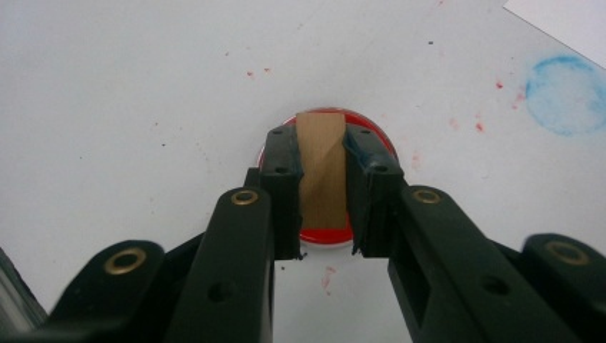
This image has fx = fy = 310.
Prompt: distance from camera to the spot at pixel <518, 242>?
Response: 0.163 m

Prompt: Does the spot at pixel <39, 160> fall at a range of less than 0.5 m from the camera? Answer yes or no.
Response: Yes

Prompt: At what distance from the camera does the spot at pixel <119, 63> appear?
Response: 0.222 m

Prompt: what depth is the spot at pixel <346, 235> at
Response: 0.162 m

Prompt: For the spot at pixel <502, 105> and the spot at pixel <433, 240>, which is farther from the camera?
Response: The spot at pixel <502, 105>

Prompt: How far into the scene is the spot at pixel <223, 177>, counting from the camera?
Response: 0.192 m

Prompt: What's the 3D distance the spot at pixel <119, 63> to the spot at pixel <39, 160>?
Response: 0.086 m

